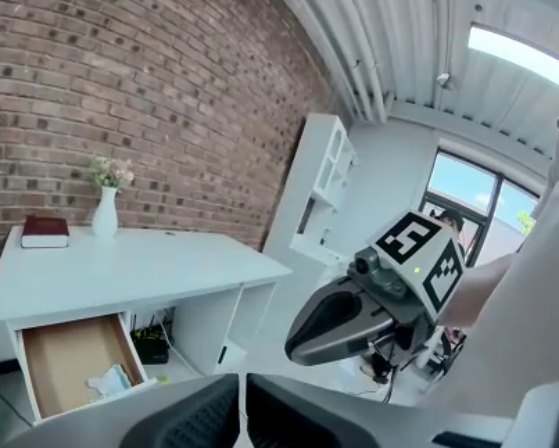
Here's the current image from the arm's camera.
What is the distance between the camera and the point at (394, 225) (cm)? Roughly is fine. It's roughly 23 cm from the lens.
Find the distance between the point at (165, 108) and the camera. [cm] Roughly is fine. Somewhere near 94 cm.
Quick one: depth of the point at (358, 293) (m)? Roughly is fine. Estimated at 0.22 m.
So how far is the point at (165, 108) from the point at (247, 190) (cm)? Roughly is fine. Approximately 83 cm.
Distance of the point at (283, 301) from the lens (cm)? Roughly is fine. The camera is 177 cm from the point at (283, 301).
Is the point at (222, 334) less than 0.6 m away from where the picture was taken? No.
